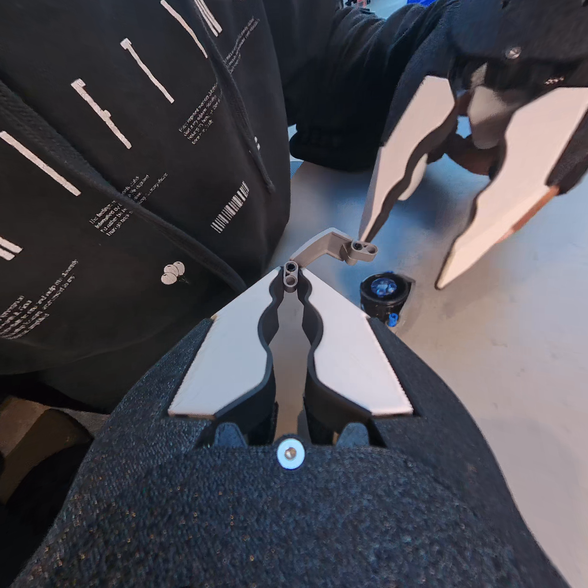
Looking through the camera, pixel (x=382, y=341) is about 0.085 m away.
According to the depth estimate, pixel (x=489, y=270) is 0.184 m from the camera.
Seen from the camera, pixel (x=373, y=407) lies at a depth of 0.065 m.
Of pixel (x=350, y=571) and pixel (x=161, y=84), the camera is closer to pixel (x=350, y=571).
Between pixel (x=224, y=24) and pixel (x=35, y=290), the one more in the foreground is pixel (x=35, y=290).
